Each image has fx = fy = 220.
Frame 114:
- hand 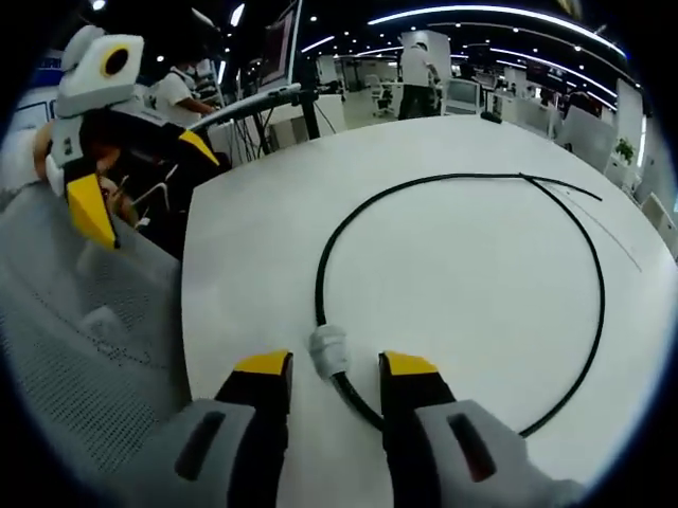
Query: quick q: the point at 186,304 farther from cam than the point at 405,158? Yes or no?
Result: No
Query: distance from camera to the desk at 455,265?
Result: Approximately 0.176 meters
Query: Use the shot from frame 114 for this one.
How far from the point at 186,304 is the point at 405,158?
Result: Approximately 0.379 meters
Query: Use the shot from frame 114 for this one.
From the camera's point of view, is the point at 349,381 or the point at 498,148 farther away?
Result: The point at 498,148
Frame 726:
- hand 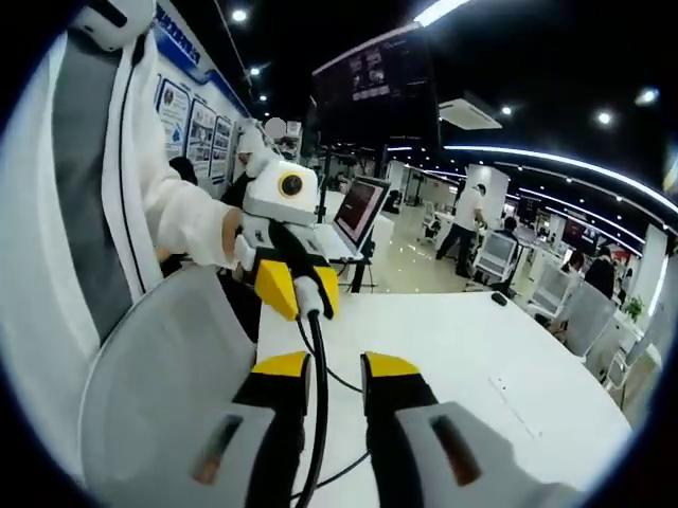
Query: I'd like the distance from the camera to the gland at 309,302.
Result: Approximately 0.146 meters
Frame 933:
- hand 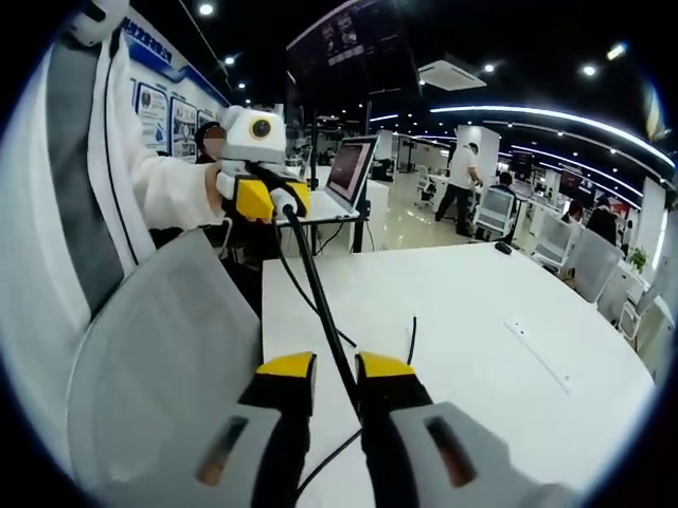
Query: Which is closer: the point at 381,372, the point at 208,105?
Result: The point at 381,372
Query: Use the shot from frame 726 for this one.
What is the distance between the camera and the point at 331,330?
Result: Approximately 0.566 meters
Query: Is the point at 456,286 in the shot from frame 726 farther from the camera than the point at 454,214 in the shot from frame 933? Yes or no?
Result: No
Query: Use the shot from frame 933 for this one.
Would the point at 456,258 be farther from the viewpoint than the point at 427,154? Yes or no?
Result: No
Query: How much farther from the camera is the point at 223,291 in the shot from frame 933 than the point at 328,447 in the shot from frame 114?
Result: 0.274 meters
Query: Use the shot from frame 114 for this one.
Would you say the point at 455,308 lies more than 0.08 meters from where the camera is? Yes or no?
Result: Yes
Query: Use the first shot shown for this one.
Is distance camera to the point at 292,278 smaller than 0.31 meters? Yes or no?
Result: Yes
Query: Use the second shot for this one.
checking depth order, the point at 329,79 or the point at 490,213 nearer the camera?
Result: The point at 329,79
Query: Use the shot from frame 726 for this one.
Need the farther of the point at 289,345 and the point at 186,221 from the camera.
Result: The point at 289,345
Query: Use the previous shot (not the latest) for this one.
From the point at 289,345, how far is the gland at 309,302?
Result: Approximately 0.397 meters
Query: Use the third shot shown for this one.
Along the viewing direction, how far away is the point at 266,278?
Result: Approximately 0.595 meters
